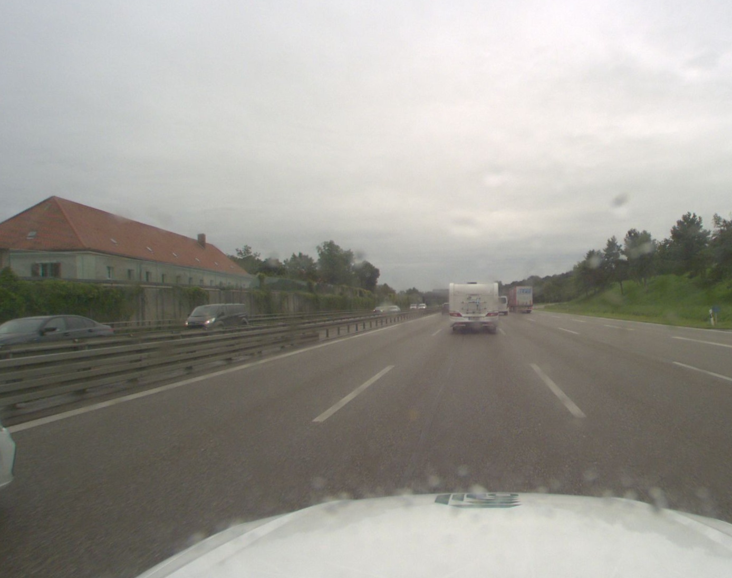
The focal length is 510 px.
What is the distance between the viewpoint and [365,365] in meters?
12.8

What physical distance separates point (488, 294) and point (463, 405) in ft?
54.7

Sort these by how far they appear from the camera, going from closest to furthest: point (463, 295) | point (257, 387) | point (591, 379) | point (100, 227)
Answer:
point (591, 379), point (257, 387), point (463, 295), point (100, 227)

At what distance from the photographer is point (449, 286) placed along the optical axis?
78.4 ft

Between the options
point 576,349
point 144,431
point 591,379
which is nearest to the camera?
point 144,431

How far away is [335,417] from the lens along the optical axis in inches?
278

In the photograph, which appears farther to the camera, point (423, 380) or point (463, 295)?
point (463, 295)

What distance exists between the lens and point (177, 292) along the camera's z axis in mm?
52836

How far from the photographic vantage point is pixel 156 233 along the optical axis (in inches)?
2685

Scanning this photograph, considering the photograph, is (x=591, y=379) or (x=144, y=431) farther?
(x=591, y=379)

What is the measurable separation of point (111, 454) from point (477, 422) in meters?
3.92

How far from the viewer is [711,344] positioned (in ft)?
50.5

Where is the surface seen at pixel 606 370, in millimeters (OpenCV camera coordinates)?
(5205, 1748, 10210)

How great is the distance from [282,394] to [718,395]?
23.4ft

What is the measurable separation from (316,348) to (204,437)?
39.0 ft

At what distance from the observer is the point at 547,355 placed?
1371 cm

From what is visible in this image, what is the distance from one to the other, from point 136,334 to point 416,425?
12382mm

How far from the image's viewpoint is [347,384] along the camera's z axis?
32.5 ft

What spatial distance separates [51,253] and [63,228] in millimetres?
2998

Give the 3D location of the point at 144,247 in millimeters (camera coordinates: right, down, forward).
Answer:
(-22271, -4187, 59843)

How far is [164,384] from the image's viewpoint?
427 inches

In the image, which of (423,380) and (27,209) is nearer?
(423,380)

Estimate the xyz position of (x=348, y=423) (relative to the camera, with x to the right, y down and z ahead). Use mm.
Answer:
(-164, 1690, 6664)
